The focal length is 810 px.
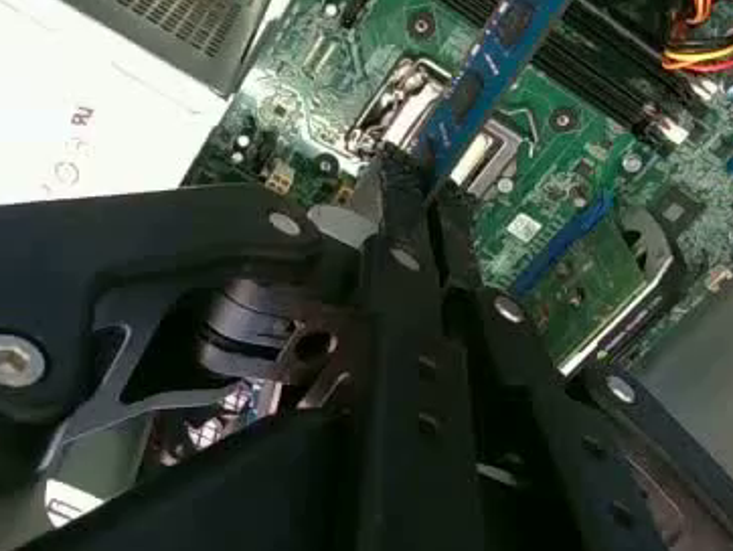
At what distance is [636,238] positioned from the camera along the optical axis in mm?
333

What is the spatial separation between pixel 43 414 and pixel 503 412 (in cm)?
5.6

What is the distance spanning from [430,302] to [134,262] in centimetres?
4.2

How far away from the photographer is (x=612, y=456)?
0.313ft

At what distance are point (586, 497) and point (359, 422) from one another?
0.082ft

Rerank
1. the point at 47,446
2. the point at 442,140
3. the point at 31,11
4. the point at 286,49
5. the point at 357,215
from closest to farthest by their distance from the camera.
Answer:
the point at 47,446 < the point at 357,215 < the point at 442,140 < the point at 31,11 < the point at 286,49

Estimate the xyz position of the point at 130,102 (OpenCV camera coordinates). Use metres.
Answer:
(-0.058, -0.043, 0.197)

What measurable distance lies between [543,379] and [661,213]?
289 millimetres

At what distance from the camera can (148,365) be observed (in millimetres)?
108

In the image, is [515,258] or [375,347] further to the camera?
[515,258]

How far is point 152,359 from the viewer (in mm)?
108

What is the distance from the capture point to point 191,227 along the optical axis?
0.105 meters

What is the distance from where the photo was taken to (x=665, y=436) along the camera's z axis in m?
0.110

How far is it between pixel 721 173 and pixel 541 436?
0.306 metres

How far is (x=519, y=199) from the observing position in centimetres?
36.9

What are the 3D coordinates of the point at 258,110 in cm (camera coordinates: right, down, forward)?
(-4.7, -7.2, 34.8)

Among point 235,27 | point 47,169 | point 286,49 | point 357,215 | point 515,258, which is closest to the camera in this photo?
point 357,215

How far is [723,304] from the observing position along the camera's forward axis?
0.387 meters

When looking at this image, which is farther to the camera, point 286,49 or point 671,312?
point 671,312

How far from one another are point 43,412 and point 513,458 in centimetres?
5.5

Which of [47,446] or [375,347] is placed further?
[375,347]

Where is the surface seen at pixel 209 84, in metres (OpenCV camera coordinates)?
(-0.039, -0.047, 0.196)

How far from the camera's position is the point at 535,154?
1.167 ft
